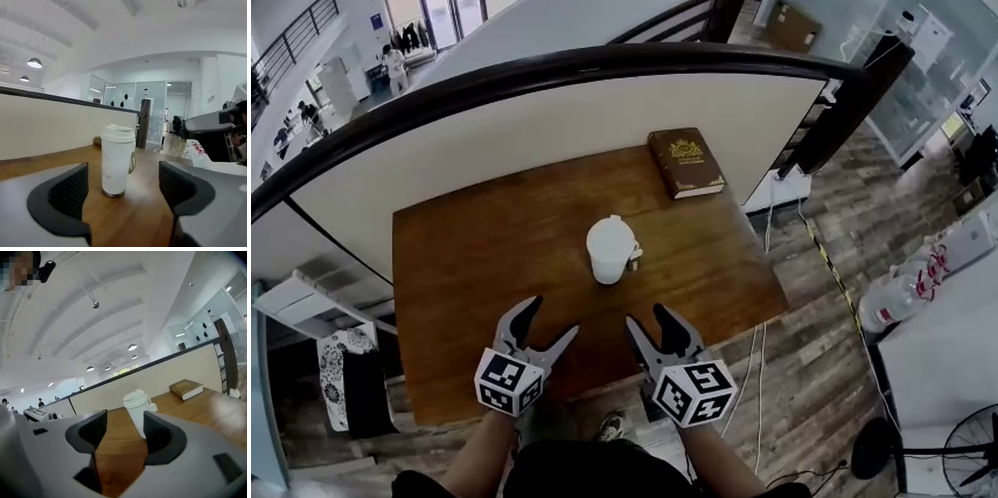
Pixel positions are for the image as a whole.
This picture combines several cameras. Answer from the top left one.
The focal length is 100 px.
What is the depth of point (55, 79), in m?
3.792
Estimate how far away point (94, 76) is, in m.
3.680
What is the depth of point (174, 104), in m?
4.949
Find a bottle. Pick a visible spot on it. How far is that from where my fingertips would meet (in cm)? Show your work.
Where the fingertips would meet: at (135, 161), depth ≈ 11.0 cm
Bottle: at (116, 162), depth ≈ 22.1 cm
Forward = object depth - fingertip depth = 22.1 - 11.0 = 11.1 cm
Right of the fingertips ≈ -3.6 cm
Down from the fingertips ≈ 5.9 cm
Straight-line distance = sqrt(forward^2 + right^2 + down^2) = sqrt(11.1^2 + (-3.6)^2 + 5.9^2) = 13.1 cm
